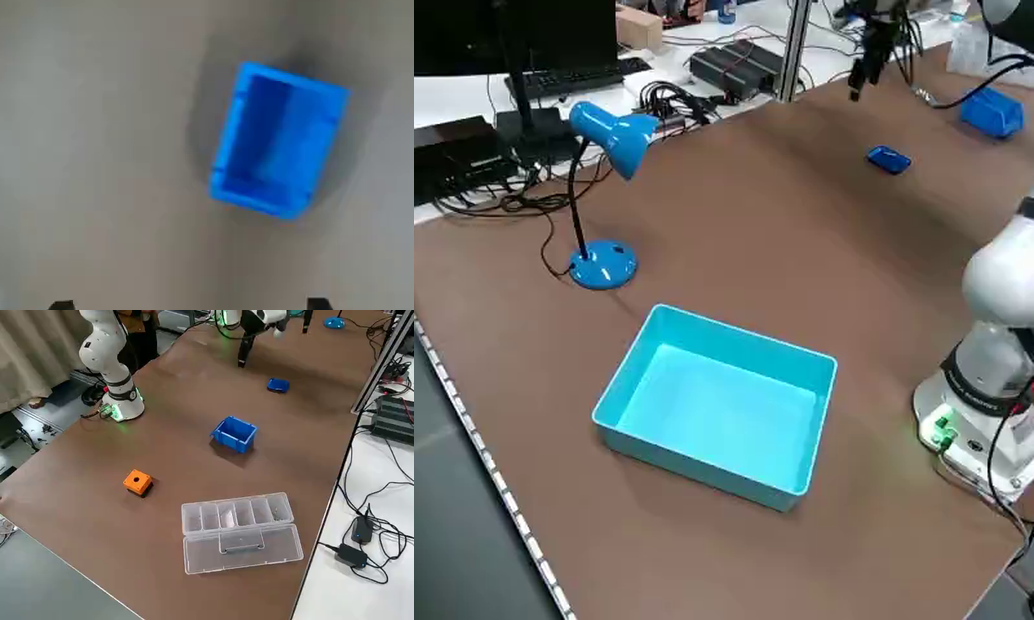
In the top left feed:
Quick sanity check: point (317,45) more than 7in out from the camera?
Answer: yes
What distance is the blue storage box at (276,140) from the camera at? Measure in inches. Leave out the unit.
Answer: 19.7
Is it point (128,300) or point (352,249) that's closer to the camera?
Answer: point (352,249)
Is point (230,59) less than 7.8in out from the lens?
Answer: no
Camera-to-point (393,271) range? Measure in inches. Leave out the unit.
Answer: 20.7
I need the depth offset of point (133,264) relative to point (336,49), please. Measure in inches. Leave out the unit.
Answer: 5.0
